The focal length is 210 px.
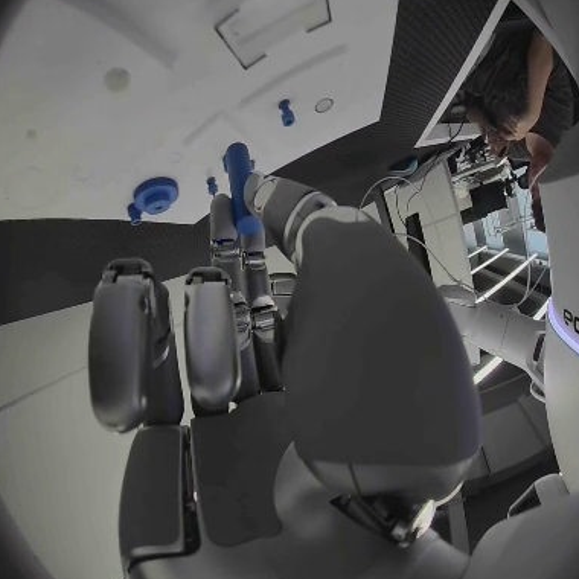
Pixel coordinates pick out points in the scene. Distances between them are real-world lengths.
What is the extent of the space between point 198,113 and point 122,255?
384 millimetres

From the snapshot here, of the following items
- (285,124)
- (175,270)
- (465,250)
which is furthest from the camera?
(465,250)

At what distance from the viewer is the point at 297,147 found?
27.5 cm

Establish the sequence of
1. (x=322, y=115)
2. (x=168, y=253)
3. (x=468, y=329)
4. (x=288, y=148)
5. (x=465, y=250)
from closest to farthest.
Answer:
(x=322, y=115) < (x=288, y=148) < (x=468, y=329) < (x=168, y=253) < (x=465, y=250)

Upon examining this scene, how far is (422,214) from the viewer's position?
1.15 m

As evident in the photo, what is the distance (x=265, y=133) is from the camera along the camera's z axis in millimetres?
217

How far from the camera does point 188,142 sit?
0.18 meters

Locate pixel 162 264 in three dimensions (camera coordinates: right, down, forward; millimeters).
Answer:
(-419, -60, 599)

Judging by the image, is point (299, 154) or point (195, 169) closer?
point (195, 169)

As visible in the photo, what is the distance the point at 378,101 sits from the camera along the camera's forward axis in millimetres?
215

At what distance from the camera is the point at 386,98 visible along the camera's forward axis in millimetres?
217

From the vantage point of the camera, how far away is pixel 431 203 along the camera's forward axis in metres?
1.14

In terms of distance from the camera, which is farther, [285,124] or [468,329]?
[468,329]

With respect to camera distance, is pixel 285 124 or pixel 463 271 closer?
pixel 285 124

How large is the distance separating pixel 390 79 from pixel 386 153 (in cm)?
27.8

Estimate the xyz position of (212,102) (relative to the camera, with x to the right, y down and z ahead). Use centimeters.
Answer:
(-7.0, -13.1, 14.5)

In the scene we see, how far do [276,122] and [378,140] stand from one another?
0.26 m

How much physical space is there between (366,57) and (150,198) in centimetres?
28.1

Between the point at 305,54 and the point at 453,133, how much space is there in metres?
0.63

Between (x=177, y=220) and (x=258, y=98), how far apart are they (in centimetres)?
26.8

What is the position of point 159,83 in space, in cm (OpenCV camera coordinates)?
(-9.8, -11.8, 10.1)

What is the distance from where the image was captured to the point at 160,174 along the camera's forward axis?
0.21m

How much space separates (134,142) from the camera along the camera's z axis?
140mm
